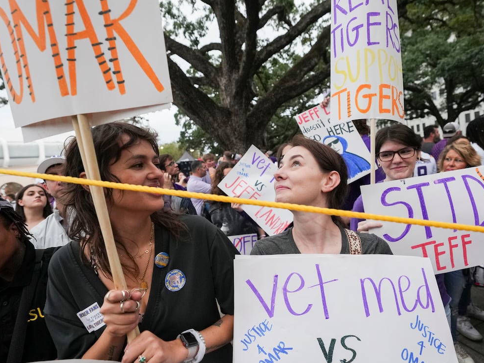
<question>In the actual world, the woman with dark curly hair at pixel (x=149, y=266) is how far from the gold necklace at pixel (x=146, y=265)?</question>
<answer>0.9 cm</answer>
